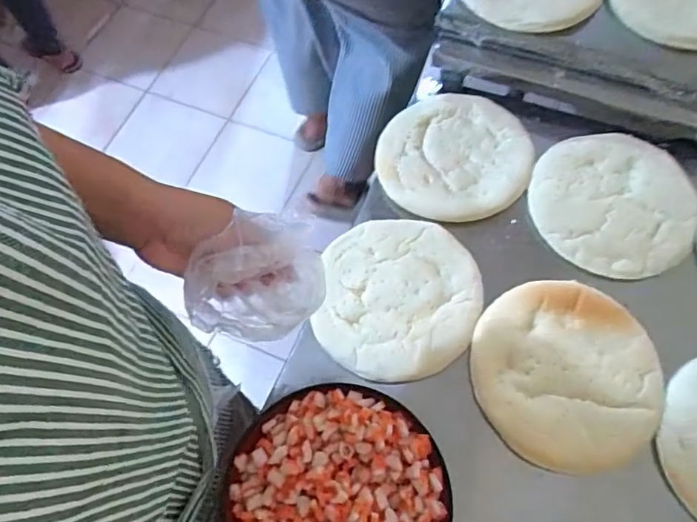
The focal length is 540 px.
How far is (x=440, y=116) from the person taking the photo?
0.752m

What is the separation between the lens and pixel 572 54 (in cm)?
71.7

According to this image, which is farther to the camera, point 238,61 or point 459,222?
point 238,61

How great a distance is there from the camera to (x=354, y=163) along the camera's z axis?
1.471 m

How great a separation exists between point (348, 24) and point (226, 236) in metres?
0.828

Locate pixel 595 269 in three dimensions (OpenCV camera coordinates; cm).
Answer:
(29.2, 1.0, 64.3)

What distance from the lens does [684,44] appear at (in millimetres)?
689

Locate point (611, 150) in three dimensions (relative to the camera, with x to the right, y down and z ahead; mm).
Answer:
(340, -143, 703)

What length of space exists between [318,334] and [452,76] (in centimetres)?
42.4

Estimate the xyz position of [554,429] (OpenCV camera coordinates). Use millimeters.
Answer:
(214, 176, 567)

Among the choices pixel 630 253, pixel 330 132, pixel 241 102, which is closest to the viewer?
pixel 630 253

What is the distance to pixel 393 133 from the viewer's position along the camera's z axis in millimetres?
744

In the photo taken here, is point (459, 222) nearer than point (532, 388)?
No

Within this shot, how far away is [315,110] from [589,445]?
1256 millimetres

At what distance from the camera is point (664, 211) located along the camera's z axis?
658 mm

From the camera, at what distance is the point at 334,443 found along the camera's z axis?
0.556 metres

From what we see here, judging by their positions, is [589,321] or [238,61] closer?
[589,321]

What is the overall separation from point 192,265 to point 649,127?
0.635 meters

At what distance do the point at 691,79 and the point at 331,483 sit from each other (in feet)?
2.119

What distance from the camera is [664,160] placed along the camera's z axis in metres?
0.684

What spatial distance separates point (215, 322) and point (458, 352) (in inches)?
11.30

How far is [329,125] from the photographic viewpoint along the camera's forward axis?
4.628 feet

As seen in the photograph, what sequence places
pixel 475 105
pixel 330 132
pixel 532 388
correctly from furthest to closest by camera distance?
pixel 330 132 → pixel 475 105 → pixel 532 388
